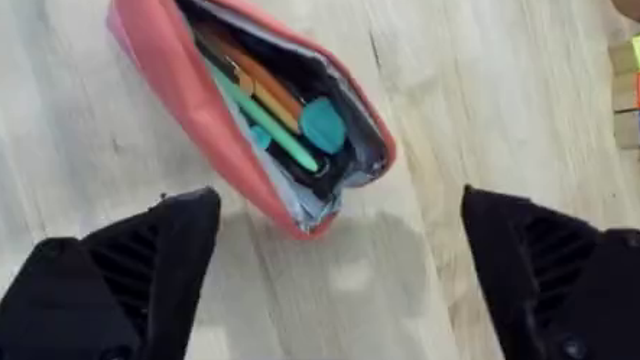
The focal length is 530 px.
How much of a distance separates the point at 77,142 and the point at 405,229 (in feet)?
0.841

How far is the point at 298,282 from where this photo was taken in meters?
0.415

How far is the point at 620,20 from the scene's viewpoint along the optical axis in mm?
458

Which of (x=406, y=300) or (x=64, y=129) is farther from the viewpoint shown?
(x=406, y=300)

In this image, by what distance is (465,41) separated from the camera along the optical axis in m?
0.434

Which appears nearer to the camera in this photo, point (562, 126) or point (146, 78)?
point (146, 78)

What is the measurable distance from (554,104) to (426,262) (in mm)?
176

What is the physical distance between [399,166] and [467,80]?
93 millimetres

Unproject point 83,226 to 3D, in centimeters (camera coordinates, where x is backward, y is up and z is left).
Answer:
(-39.1, -3.3, 17.1)

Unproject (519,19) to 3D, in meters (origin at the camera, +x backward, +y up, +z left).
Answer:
(-0.442, 0.137, -0.170)

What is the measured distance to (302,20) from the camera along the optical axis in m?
0.412

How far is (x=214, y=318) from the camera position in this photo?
40.5cm

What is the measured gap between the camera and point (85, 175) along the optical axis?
39.0 centimetres

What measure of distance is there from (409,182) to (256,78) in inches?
5.87

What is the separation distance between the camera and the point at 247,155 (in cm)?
33.0

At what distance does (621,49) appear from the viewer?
1.448 feet

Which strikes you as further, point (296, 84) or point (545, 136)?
point (545, 136)

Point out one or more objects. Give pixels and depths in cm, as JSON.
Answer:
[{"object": "green pen", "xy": [279, 130], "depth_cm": 37.4}, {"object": "bag", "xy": [159, 61], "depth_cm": 33.3}]
